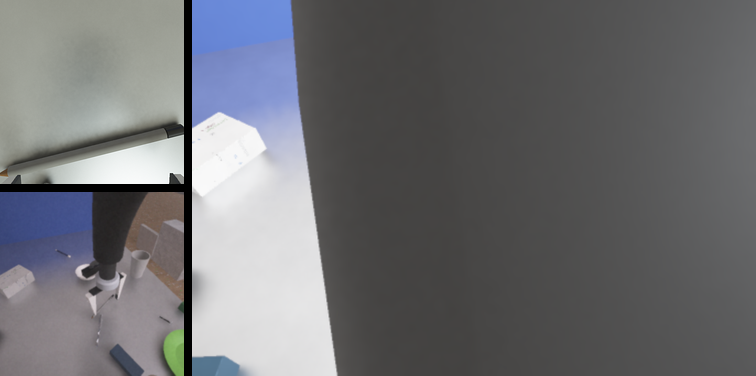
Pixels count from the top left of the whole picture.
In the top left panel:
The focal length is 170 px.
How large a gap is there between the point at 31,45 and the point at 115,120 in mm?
78

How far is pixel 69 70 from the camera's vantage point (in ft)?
0.39

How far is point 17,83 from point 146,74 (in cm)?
9.0

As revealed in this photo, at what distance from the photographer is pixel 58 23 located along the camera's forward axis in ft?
0.38

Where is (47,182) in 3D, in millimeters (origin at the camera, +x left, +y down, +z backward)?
(34, 69, -132)

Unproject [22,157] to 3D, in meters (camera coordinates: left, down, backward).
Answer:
(0.051, 0.048, -0.129)

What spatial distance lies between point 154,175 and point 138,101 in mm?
61

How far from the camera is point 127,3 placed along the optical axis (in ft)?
0.37

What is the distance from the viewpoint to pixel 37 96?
122mm

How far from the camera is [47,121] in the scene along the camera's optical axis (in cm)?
12.5

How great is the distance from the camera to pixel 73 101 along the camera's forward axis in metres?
0.12

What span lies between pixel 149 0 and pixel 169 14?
1.6cm

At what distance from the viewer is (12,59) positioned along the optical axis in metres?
0.12

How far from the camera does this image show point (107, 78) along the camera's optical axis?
4.78 inches
